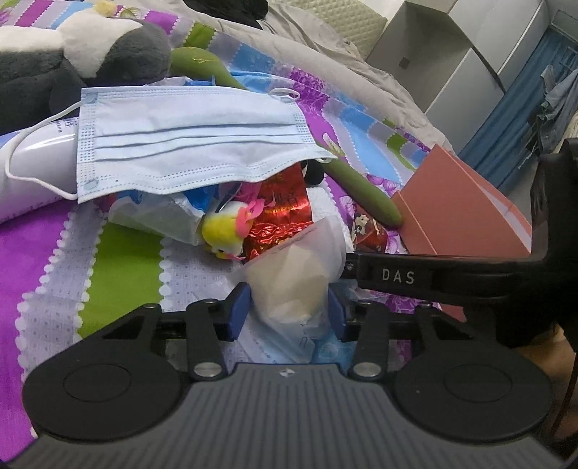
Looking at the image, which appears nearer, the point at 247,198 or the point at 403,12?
the point at 247,198

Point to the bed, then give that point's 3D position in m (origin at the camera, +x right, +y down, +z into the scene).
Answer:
(119, 260), at (-0.107, 0.022, 0.147)

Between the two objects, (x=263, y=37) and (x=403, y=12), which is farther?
(x=403, y=12)

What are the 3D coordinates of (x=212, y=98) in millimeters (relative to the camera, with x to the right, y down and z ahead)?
(-57, -98, 185)

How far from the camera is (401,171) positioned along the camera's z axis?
0.493m

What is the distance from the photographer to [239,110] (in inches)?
7.52

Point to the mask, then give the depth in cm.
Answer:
[188, 141], 16.3 cm

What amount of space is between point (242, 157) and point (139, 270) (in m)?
0.099

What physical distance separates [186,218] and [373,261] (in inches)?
4.25

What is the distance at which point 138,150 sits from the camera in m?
0.144

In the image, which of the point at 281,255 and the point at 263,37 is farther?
the point at 263,37

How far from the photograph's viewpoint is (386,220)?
1.055 ft

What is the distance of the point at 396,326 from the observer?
0.289 feet

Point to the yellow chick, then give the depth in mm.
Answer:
[224,231], 166 mm

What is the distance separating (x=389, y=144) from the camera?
0.569 metres

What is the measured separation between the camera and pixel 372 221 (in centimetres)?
27.1

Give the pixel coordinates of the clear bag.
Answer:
(292, 284)

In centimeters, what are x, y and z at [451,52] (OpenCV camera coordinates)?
(121.8, -129.9, 143.1)

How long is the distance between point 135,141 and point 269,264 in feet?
0.374

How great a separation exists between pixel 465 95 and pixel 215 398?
2.343 m

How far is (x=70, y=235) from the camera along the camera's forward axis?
5.67 inches
